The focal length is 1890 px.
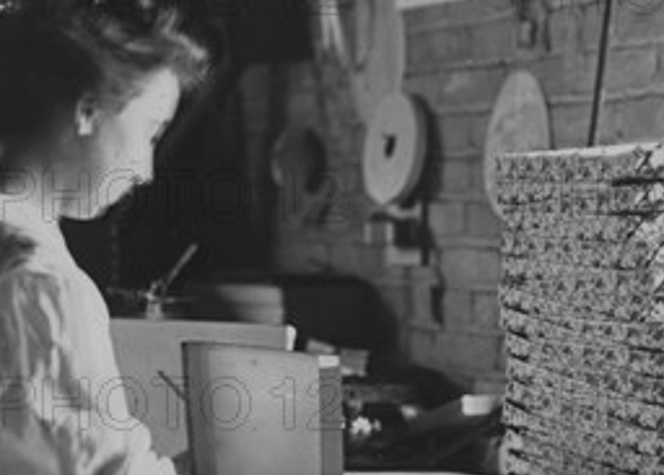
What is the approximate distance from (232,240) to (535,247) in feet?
9.81

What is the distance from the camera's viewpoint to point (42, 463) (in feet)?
8.24

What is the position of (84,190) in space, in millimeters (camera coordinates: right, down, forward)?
(-357, -67, 2709)

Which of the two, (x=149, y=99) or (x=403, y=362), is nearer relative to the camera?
(x=149, y=99)

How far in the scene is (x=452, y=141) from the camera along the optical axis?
16.4 ft

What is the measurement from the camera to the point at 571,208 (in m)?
3.18

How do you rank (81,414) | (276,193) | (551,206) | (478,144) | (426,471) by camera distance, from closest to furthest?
(81,414) < (551,206) < (426,471) < (478,144) < (276,193)

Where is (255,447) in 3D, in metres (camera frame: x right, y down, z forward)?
(-0.14, 0.38, 3.38)

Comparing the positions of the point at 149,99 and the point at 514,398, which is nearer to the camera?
the point at 149,99

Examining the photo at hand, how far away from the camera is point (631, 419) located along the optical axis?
304 cm

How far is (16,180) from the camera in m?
2.68

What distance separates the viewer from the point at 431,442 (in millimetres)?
4130

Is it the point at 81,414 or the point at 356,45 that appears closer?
the point at 81,414

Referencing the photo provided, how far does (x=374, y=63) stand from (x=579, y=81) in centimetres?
106

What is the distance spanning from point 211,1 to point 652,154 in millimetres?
3199

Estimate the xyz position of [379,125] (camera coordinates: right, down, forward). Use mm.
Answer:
(132, -307, 5232)

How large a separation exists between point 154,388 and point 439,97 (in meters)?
1.64

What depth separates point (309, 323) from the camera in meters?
5.27

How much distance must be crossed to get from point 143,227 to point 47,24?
3330mm

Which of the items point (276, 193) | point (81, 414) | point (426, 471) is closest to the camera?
point (81, 414)

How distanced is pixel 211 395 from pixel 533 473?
1.95 ft

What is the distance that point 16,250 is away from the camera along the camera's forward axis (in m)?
2.57

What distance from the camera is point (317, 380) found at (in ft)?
10.5
